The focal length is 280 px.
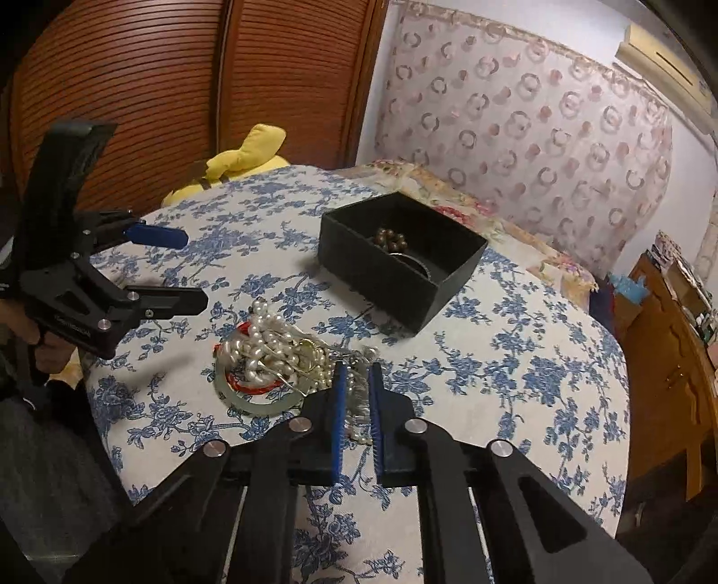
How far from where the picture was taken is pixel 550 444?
17.0 centimetres

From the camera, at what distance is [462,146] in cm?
173.4

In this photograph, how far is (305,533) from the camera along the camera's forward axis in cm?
11.5

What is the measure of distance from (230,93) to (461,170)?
174.2 cm

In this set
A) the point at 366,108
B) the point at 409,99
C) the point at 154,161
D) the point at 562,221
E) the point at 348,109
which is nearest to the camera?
the point at 154,161

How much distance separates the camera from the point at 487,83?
1333mm

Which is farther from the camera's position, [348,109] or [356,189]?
[348,109]

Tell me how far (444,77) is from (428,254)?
2.067 meters

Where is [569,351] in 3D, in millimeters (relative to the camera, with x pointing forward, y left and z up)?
(253, -251, -58)

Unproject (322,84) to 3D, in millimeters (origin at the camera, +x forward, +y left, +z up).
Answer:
(905, 151, 935)

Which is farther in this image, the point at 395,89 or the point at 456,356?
the point at 395,89

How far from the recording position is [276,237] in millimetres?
308

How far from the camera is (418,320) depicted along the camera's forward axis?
225 millimetres

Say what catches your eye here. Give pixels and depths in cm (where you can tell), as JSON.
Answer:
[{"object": "silvery jeweled comb", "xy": [357, 395], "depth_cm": 18.0}, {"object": "brown slatted wardrobe doors", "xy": [180, 90]}]

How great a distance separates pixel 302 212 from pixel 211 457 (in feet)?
1.124

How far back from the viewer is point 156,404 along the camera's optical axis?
14.9 cm

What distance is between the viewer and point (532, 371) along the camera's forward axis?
8.85 inches

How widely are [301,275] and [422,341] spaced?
5.15 inches
